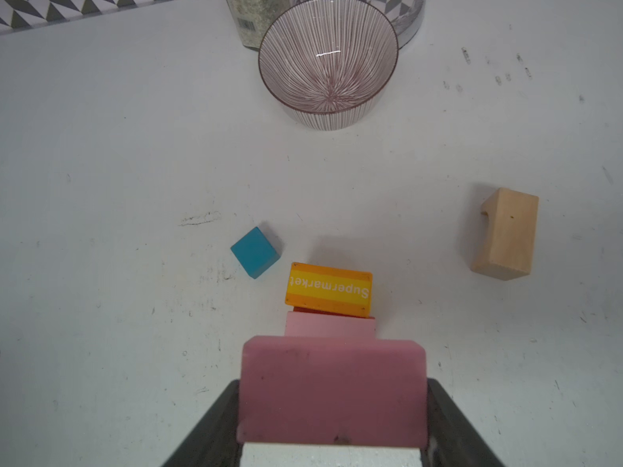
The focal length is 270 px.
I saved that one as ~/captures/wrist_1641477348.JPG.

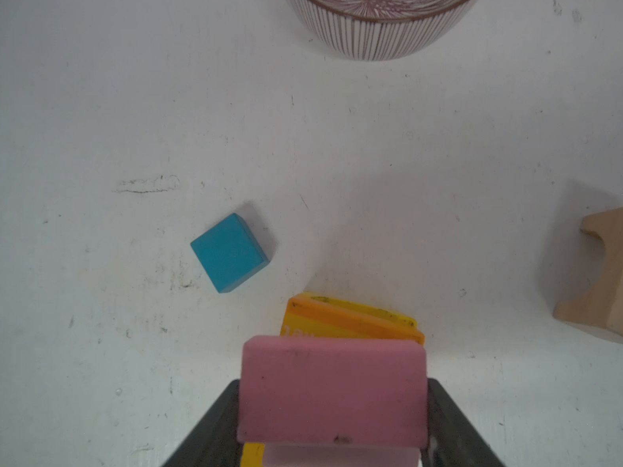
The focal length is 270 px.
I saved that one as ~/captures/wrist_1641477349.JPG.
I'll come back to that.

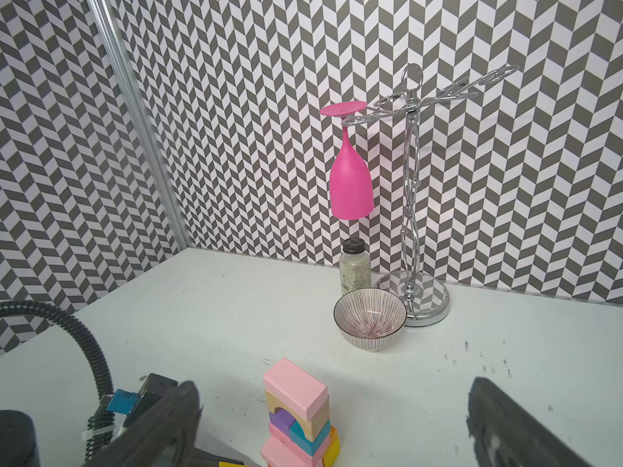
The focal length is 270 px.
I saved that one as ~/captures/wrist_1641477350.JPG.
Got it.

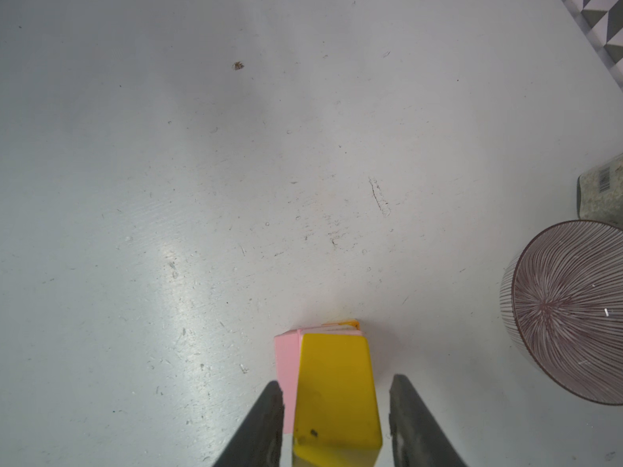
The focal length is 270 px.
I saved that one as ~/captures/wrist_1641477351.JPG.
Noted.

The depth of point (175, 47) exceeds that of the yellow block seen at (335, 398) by 25.0 centimetres.
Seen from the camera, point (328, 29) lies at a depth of 32.1 centimetres.
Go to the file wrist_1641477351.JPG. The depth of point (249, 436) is 6.3 centimetres.
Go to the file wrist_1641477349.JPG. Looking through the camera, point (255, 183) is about 16.3 centimetres away.
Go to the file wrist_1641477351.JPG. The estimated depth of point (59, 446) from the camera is 22.3 centimetres.
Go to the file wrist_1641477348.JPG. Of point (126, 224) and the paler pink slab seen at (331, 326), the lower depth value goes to the paler pink slab seen at (331, 326).
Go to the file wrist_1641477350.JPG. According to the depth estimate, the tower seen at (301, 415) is 23.0 centimetres from the camera.
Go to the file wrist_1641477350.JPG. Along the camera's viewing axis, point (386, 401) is 33.2 centimetres out.
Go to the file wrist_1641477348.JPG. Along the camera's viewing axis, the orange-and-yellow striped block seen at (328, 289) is 17.7 centimetres out.
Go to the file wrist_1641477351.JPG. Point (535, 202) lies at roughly 24.4 centimetres from the camera.
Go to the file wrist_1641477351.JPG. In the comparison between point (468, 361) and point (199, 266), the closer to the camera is point (468, 361).
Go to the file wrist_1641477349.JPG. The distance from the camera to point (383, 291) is 14.6 centimetres.
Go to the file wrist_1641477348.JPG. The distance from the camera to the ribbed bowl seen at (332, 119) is 21.3 centimetres.
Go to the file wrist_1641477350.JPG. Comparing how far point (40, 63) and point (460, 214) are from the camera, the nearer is point (460, 214).
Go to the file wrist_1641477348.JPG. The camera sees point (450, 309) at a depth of 20.0 centimetres.
